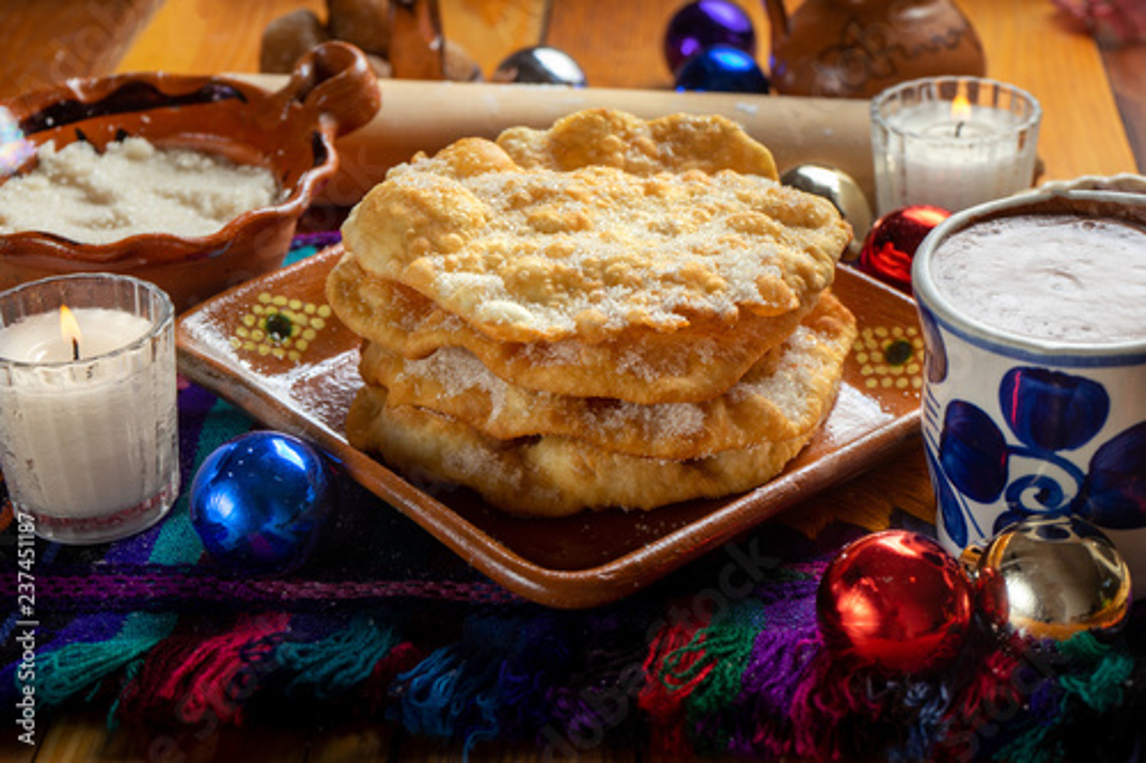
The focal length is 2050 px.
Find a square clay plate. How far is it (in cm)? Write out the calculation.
Location: (521, 544)
Edges: (184, 372), (913, 434)
Span in pixels = √((913 − 184)² + (434 − 372)²) = 732 px
True span ≈ 23.0 cm
Depth = focal length × true span / span in pixels = 2050 × 23.0 / 732 = 64.4 cm
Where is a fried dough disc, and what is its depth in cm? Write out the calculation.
Location: (594, 241)
Edges: (342, 232), (842, 246)
Span in pixels = √((842 − 342)² + (246 − 232)²) = 500 px
True span ≈ 15.0 cm
Depth = focal length × true span / span in pixels = 2050 × 15.0 / 500 = 61.5 cm
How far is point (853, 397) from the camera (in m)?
0.665
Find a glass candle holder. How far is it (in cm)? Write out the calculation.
Location: (952, 143)
Edges: (872, 154), (1037, 129)
Span in pixels = √((1037 − 872)² + (154 − 129)²) = 167 px
True span ≈ 6.6 cm
Depth = focal length × true span / span in pixels = 2050 × 6.6 / 167 = 81.0 cm
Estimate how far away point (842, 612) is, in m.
0.555
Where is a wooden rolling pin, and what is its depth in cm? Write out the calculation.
Location: (546, 104)
Edges: (244, 76), (867, 122)
Span in pixels = √((867 − 244)² + (122 − 76)²) = 625 px
True span ≈ 26.1 cm
Depth = focal length × true span / span in pixels = 2050 × 26.1 / 625 = 85.6 cm
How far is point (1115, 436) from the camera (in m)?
0.549
